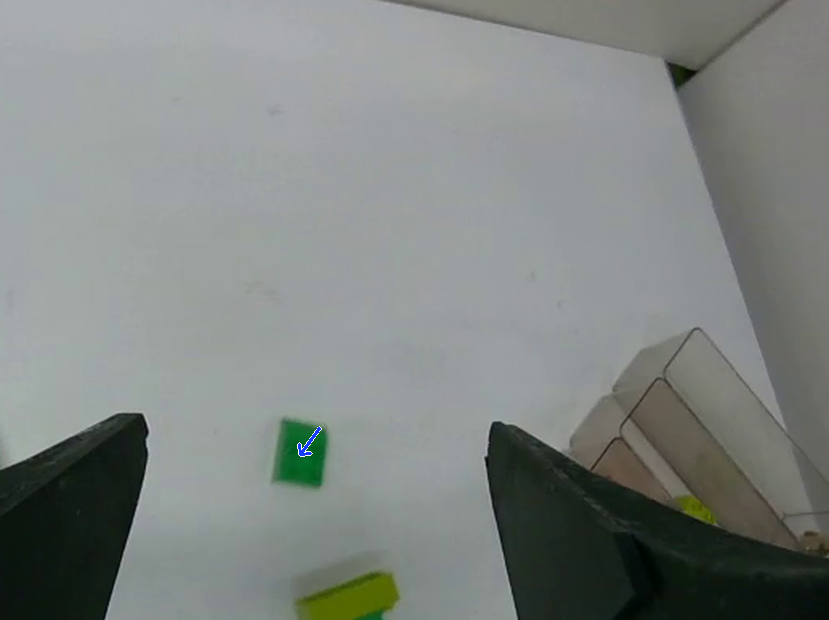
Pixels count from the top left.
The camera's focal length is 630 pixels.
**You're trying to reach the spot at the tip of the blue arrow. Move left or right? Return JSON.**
{"result": "left"}

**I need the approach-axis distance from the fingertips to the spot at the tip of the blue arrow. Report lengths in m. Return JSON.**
{"result_m": 0.147}

